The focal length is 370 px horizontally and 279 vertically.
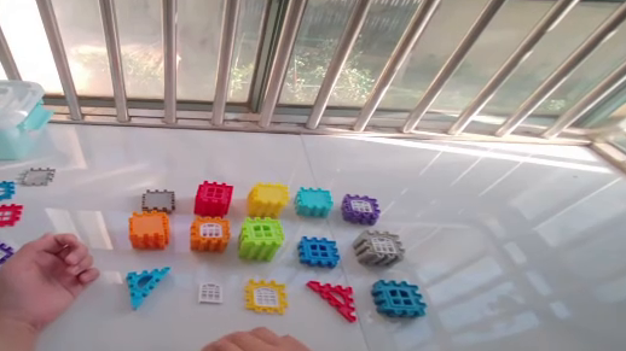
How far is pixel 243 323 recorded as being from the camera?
0.457m

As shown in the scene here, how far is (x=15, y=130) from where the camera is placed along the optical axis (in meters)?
0.513

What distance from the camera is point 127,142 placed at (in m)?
0.767

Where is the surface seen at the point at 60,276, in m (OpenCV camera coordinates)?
(-0.303, 0.168, 0.397)

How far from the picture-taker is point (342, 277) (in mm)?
559

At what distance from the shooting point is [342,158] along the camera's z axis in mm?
940

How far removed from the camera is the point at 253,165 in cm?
85.7

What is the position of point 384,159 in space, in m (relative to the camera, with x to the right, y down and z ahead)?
(0.156, -0.051, 0.991)

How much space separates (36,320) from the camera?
1.163ft

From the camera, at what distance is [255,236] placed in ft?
1.602

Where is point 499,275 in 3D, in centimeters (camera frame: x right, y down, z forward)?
(49.8, 37.5, 130.4)

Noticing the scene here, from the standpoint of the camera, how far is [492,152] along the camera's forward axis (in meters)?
1.028

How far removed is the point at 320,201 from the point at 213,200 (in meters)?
0.171
